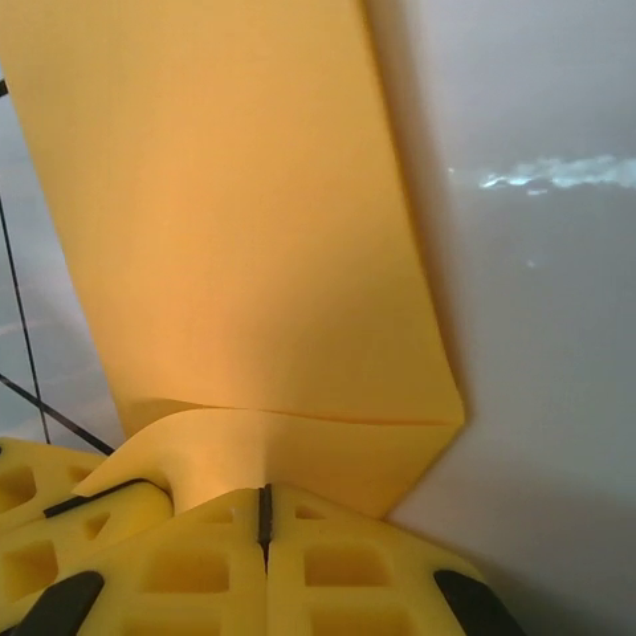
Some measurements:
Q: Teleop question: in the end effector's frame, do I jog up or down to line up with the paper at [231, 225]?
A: Up
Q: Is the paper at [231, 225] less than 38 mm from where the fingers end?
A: No
